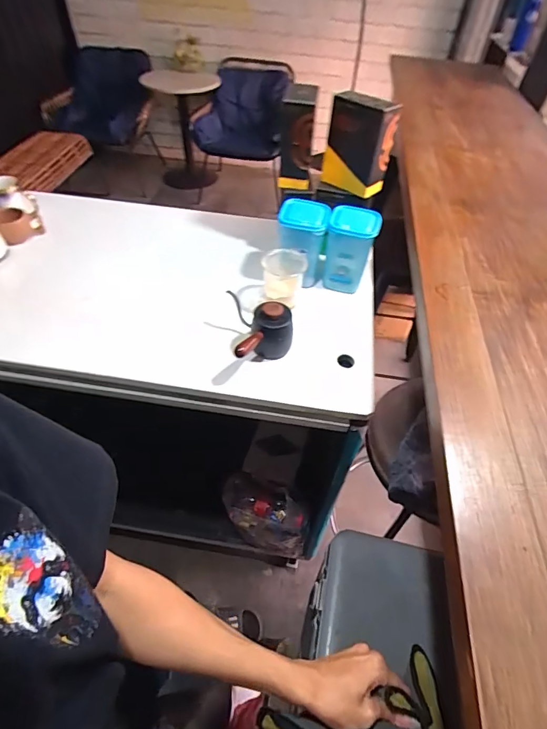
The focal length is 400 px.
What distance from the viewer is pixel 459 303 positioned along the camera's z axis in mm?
604

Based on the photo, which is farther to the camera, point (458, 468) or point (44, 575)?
point (458, 468)

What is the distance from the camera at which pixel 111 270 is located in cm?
104.6

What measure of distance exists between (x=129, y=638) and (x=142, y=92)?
273.8cm

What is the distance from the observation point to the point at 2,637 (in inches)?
8.79

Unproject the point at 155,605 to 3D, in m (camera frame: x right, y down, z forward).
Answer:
(-0.109, 0.224, 0.375)

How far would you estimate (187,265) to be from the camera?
1.053 metres

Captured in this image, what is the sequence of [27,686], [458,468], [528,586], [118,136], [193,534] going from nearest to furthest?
[27,686] < [528,586] < [458,468] < [193,534] < [118,136]

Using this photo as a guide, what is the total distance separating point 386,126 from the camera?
0.715 m

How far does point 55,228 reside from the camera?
997 mm

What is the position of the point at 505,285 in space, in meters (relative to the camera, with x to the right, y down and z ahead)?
(0.364, -0.124, 0.632)

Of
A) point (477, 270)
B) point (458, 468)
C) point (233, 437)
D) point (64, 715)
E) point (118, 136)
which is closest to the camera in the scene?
point (64, 715)

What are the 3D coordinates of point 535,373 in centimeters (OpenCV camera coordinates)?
(33.5, 1.1, 51.6)

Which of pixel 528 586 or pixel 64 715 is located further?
pixel 528 586

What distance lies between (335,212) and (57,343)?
683mm

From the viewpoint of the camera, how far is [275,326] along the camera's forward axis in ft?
2.273

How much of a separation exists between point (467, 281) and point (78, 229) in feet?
2.996

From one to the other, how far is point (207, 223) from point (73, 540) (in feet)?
2.723

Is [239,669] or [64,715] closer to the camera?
[64,715]

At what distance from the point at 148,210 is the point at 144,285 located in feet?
0.645

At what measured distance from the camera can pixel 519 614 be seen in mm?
339

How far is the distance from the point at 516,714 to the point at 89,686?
1.064 ft

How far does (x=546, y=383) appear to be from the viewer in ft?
1.659
